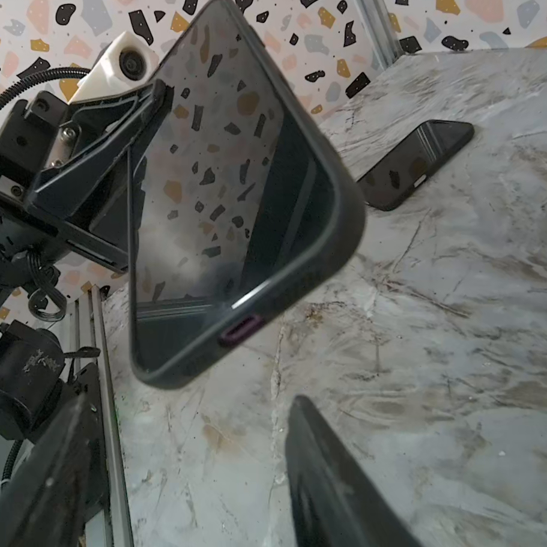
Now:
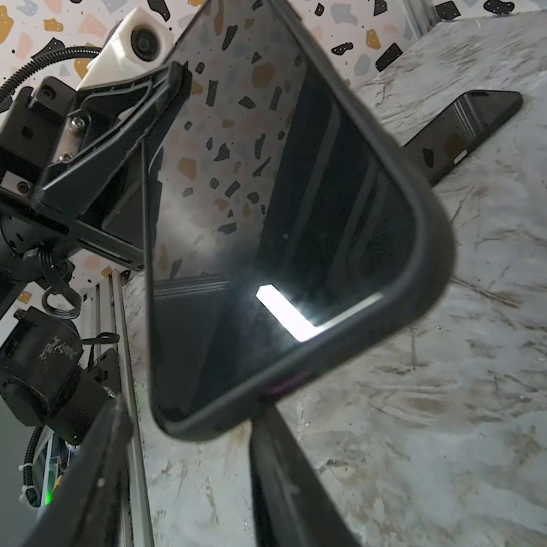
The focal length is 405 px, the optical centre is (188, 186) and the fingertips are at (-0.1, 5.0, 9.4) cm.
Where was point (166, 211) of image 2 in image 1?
[149, 233]
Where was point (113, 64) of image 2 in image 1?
[102, 82]
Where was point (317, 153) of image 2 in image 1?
[302, 181]
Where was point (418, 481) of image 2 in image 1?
[380, 477]
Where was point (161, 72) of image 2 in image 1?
[146, 89]
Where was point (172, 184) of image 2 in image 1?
[157, 206]
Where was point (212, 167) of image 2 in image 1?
[198, 190]
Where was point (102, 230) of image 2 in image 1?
[89, 232]
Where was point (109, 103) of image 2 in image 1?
[98, 116]
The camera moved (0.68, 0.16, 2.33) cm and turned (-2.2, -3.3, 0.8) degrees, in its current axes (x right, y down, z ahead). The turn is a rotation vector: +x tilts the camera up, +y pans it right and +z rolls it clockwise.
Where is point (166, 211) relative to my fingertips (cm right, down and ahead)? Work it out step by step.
In image 1: (149, 233)
Lens distortion: small
Without the rotation = (149, 233) rotated by (2.2, 3.3, -0.8) degrees = (173, 218)
Shift in x = 173 - 166 = 7 px, too small to triangulate
Depth by eye: about 13.0 cm
Right of the camera = (x - centre x) * depth / focal length = (166 - 188) * 13.0 / 405 = -0.7 cm
Down from the camera = (y - centre y) * depth / focal length = (211 - 186) * 13.0 / 405 = 0.8 cm
Offset = (right, down, depth) - fingertips = (-0.7, 0.8, 13.0) - (-0.1, 5.0, 9.4) = (-0.6, -4.2, 3.6) cm
Between the fingers? no
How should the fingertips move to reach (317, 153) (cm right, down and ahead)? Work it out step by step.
In image 1: (302, 181)
Lens distortion: small, but non-square pixels can throw off triangulation
Depth by eye: about 8.2 cm
Right of the camera = (x - centre x) * depth / focal length = (317 - 188) * 8.2 / 405 = 2.6 cm
Down from the camera = (y - centre y) * depth / focal length = (153 - 186) * 8.2 / 405 = -0.7 cm
Offset = (right, down, depth) - fingertips = (2.6, -0.7, 8.2) - (-0.1, 5.0, 9.4) = (2.7, -5.7, -1.2) cm
Between the fingers? no
